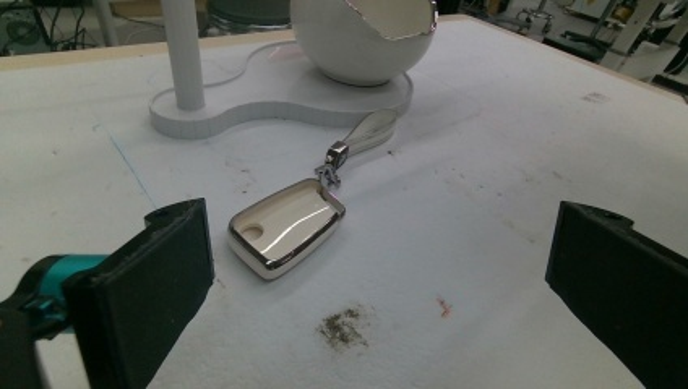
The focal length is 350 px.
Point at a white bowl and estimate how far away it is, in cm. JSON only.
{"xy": [364, 38], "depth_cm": 28.4}
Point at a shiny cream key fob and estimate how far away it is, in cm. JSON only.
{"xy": [288, 222], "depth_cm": 19.9}
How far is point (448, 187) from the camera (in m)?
0.27
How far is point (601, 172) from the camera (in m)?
0.31
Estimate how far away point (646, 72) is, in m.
1.86
